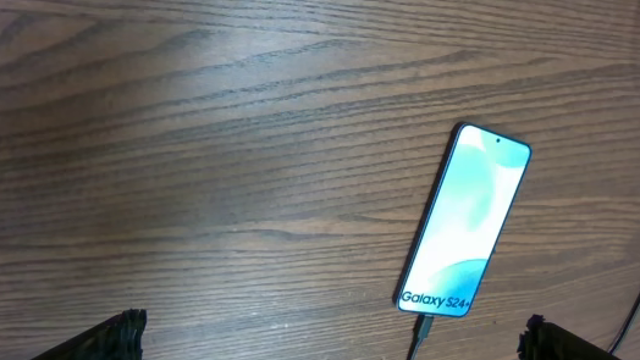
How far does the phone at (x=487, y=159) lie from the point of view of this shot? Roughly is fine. The camera is 12in from the phone at (x=487, y=159).
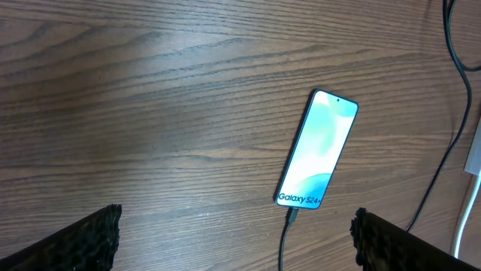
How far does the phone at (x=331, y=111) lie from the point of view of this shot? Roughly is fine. The camera is 12in from the phone at (x=331, y=111).
